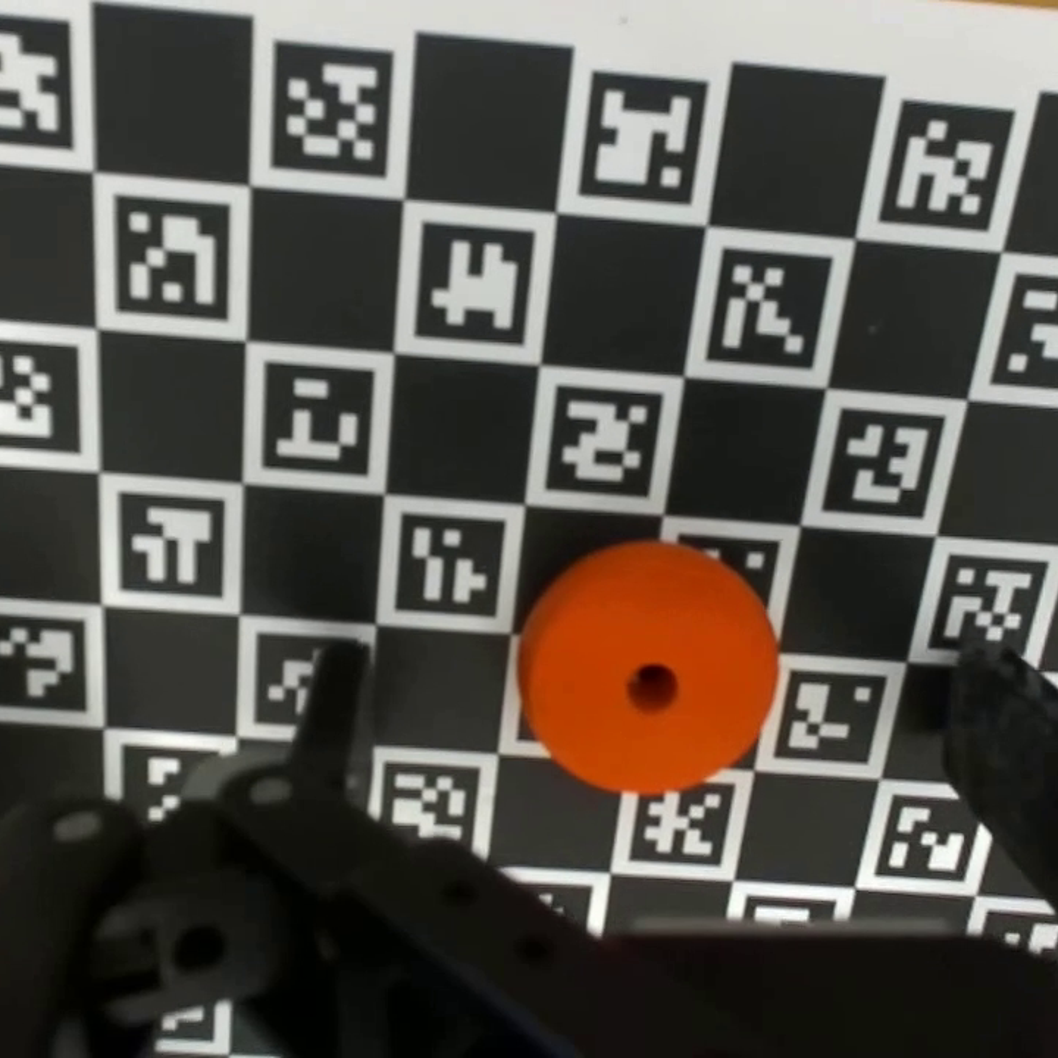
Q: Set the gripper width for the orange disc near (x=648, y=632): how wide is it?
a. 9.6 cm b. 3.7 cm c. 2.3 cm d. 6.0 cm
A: b. 3.7 cm
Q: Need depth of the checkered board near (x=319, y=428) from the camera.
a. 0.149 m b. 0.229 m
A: a. 0.149 m
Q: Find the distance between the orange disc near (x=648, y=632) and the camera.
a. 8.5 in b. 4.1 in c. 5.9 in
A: c. 5.9 in
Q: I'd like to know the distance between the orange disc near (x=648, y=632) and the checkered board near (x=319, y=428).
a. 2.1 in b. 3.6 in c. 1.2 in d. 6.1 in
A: a. 2.1 in
